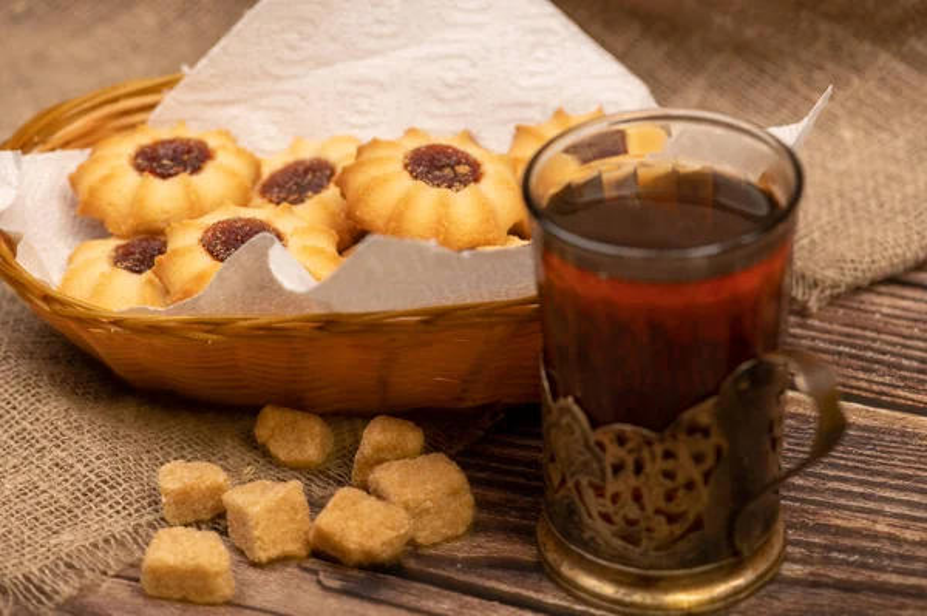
[request] Looking at this photo, what's the depth of the shortbread cookie at [162, 178]? Answer in a sentence.
[reply] From where the picture was taken, the shortbread cookie at [162, 178] is about 651 mm away.
[request] Tell me the width of the brown sugar cube at [427, 496] in the real world. Answer in a sentence.
[reply] Side to side, the width of the brown sugar cube at [427, 496] is about 23 mm.
[request] What's the minimum gripper opening that fits around the ornate cup holder handle at [824, 431]? Answer in a sentence.
[reply] To grasp the ornate cup holder handle at [824, 431], the gripper must open about 30 mm.
[request] Measure the jam filling at [234, 235] for me, longest side. Answer in a sentence.
[reply] The overall length of the jam filling at [234, 235] works out to 21 mm.
[request] Give me the range from the camera to the brown sugar cube at [427, 496]. Answer in a sentence.
[reply] As far as I can tell, the brown sugar cube at [427, 496] is 569 mm from the camera.
[request] Give me the range from the camera to the golden brown pastry at [434, 190]. Answer in a sentence.
[reply] Seen from the camera, the golden brown pastry at [434, 190] lies at a depth of 614 mm.
